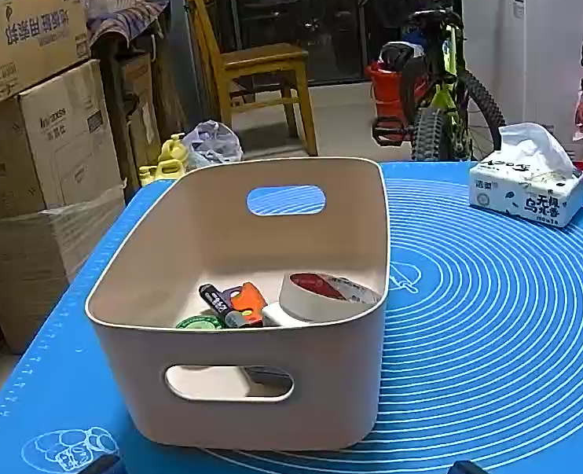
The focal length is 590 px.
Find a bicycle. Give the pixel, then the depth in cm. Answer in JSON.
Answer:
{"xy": [435, 89], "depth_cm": 129.0}

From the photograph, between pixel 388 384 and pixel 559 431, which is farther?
pixel 388 384

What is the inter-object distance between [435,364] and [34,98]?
97.1 centimetres

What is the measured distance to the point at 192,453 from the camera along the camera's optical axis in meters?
0.396

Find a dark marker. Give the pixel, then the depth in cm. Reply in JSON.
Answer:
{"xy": [217, 305], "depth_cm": 51.9}

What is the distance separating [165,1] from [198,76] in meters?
0.441

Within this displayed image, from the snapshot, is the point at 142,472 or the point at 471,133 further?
the point at 471,133

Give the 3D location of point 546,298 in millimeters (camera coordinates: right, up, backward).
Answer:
(248, -54, -530)

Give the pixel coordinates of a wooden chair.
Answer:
(258,73)

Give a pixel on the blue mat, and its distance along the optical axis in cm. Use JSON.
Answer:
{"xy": [526, 364], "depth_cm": 44.7}

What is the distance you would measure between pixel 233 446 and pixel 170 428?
4.6cm

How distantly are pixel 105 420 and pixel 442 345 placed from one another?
0.288 metres

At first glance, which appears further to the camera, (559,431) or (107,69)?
(107,69)

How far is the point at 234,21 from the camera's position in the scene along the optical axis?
3.293 meters

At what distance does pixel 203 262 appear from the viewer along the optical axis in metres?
0.615

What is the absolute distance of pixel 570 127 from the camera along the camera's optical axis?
64.39 inches

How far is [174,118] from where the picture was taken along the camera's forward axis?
7.432ft

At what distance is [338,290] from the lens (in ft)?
1.704

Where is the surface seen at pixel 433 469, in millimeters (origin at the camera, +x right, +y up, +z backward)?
(95, -153, -359)

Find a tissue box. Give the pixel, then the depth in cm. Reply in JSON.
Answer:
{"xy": [526, 191], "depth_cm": 67.3}

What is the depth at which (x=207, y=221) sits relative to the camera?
1.996ft

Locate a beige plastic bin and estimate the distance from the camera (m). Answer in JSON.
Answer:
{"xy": [353, 364], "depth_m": 0.342}

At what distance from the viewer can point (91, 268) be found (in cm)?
67.9
